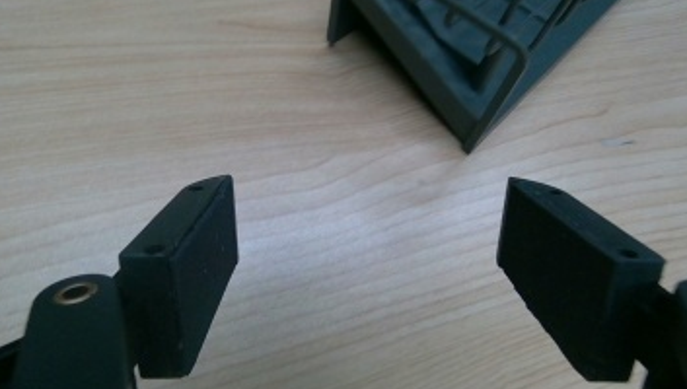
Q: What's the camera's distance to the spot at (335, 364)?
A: 14.7 centimetres
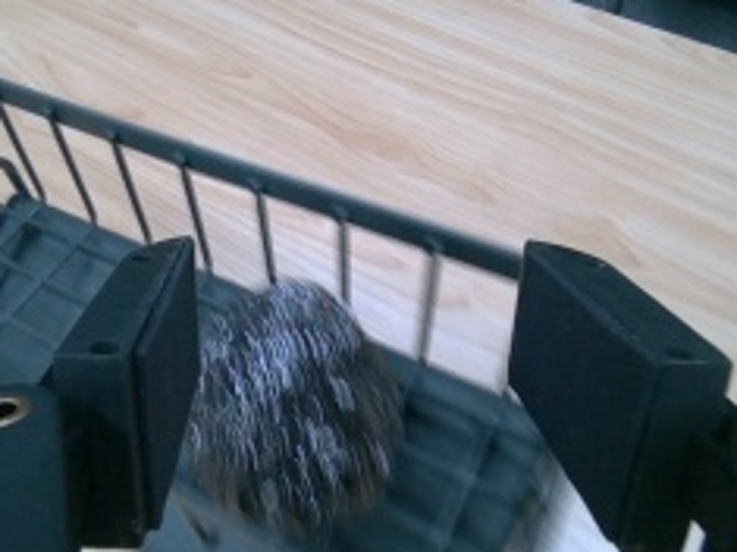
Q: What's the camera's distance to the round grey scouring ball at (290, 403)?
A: 15.8 centimetres
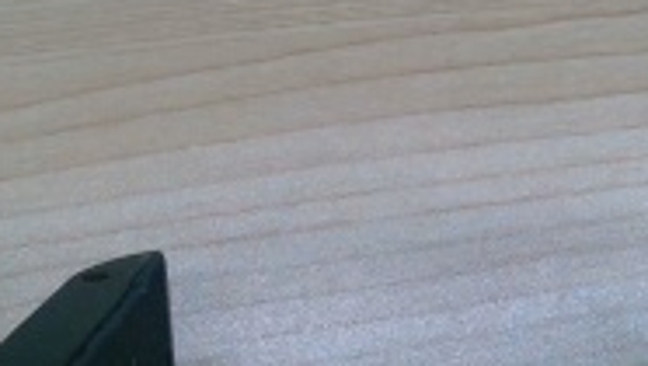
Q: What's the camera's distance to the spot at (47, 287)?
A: 11.6 centimetres
